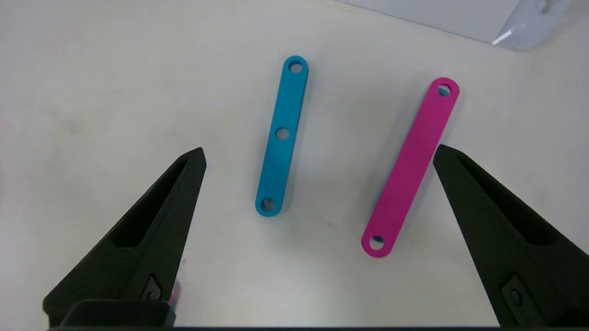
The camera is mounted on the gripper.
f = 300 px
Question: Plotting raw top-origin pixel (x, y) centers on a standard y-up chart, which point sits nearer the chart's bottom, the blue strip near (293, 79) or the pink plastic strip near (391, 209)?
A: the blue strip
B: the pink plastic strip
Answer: A

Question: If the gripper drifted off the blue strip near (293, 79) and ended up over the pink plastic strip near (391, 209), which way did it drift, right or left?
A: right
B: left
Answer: A

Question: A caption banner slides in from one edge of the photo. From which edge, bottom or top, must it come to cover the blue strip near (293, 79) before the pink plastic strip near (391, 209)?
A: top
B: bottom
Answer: A

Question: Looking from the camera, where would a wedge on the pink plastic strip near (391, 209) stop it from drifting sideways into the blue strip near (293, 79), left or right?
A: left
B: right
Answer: A

